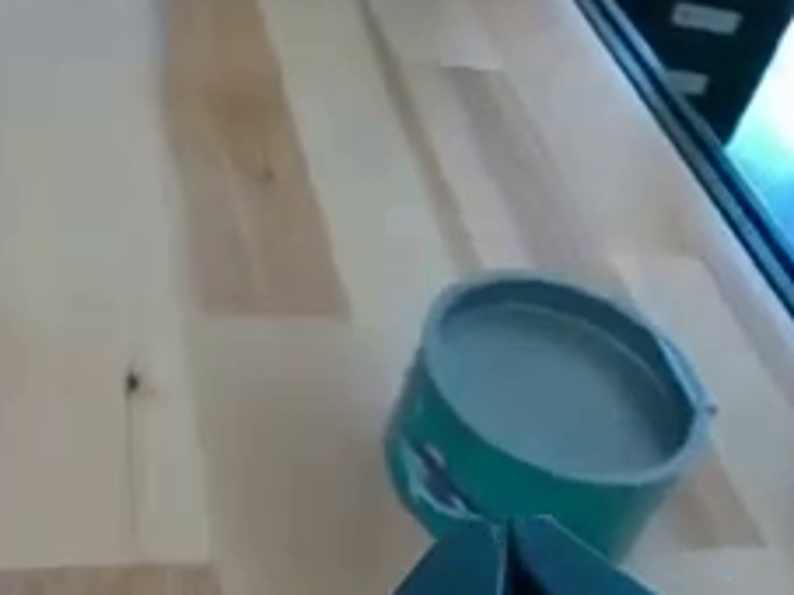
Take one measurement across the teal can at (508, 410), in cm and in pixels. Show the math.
Physical size ≈ 5.9 cm
Opposite edges: (406, 376), (688, 471)
Apparent size = √((688 − 406)² + (471 − 376)²) = 298 px
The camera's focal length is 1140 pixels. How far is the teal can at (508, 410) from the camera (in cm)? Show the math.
Distance from the camera = focal length × physical size ÷ apparent size = 1140 × 5.9 ÷ 298 = 22.6 cm
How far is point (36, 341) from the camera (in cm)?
24.7
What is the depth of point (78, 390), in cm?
24.0
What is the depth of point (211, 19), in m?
0.37
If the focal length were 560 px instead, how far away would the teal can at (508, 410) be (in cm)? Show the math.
Distance from the camera = focal length × physical size ÷ apparent size = 560 × 5.9 ÷ 298 = 11.1 cm
